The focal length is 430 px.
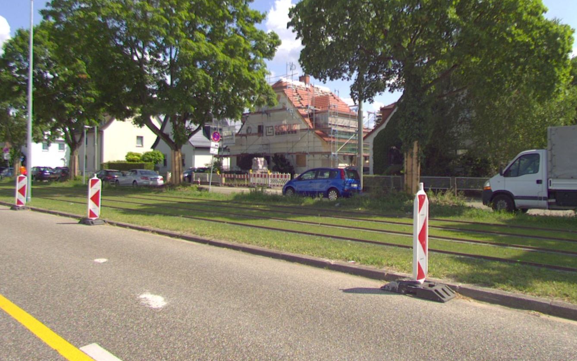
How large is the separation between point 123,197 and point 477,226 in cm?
1927

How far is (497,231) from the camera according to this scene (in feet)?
33.7

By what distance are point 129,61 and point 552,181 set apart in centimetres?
2231

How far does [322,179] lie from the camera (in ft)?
63.5

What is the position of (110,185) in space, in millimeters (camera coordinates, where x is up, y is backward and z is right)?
(-333, -30438, -12228)

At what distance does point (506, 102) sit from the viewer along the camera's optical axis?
63.4 feet

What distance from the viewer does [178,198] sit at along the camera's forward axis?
22442 millimetres

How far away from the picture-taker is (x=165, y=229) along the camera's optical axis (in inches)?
403

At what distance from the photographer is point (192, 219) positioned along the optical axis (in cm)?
1301

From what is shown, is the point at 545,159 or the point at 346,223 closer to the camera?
the point at 346,223

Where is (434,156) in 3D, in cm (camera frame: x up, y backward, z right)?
(140, -2528, 875)

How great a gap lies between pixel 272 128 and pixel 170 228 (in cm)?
3009

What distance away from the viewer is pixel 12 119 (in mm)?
53595

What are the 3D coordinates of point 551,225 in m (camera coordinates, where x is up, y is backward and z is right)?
(-1.15, -11.09, 6.93)

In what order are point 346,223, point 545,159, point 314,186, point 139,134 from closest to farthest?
point 346,223, point 545,159, point 314,186, point 139,134

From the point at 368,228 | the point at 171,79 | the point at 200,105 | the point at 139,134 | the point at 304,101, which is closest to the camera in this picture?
the point at 368,228

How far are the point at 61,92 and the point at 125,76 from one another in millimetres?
15441

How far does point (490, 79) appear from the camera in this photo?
13778 millimetres

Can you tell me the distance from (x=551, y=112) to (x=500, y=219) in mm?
11368

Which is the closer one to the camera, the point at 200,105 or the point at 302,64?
the point at 302,64

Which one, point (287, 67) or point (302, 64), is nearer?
point (302, 64)

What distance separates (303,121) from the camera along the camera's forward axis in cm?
3838

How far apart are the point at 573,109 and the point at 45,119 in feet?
144
